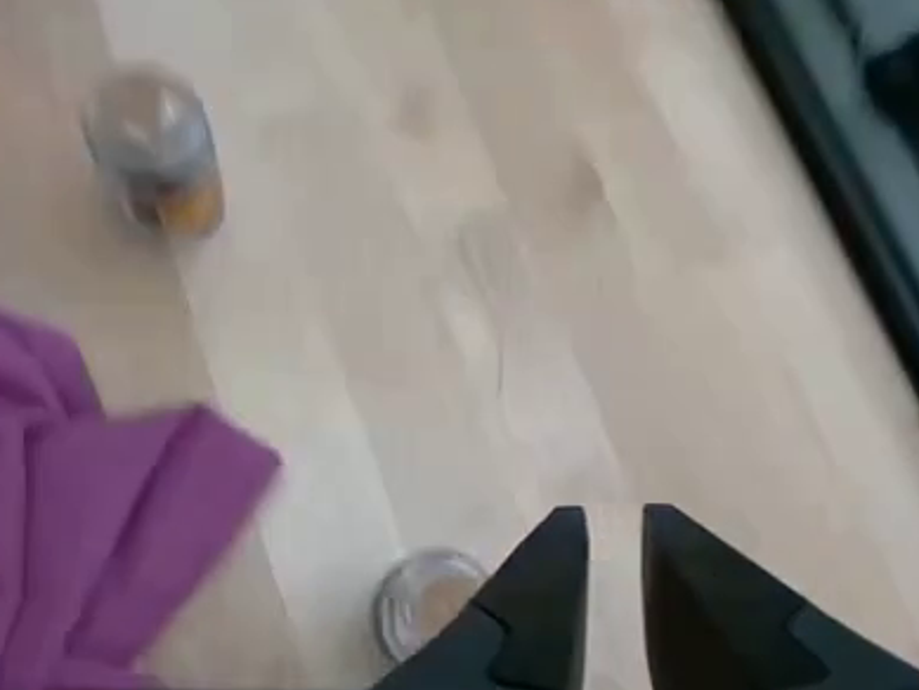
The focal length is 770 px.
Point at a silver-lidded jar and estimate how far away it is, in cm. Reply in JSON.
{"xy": [147, 131], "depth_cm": 24.7}
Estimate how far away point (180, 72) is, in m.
0.321
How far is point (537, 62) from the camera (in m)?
0.371
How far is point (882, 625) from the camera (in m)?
0.327
